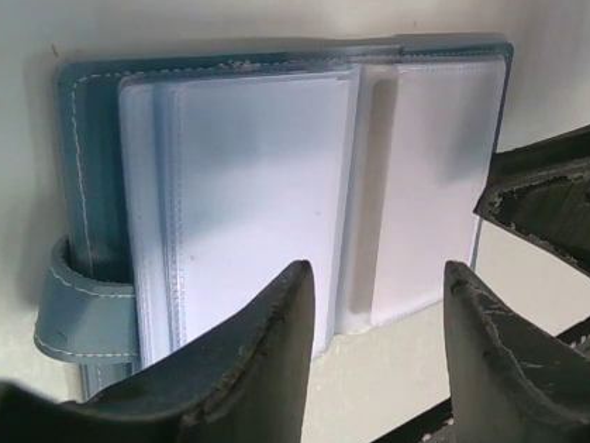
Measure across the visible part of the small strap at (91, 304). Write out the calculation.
Physical size ≈ 2.1 cm
Opposite edges: (41, 295), (135, 313)
Size in the image = √((135 - 41)² + (313 - 295)²) = 96 px
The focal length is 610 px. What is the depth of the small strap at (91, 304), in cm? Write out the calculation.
Distance from the camera = focal length × physical size / size in the image = 610 × 2.1 / 96 = 13.3 cm
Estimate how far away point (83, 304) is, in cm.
13.8
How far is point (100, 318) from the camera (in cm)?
14.2
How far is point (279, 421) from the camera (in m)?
0.095
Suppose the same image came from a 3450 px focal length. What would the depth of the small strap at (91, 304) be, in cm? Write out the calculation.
Distance from the camera = focal length × physical size / size in the image = 3450 × 2.1 / 96 = 75.5 cm
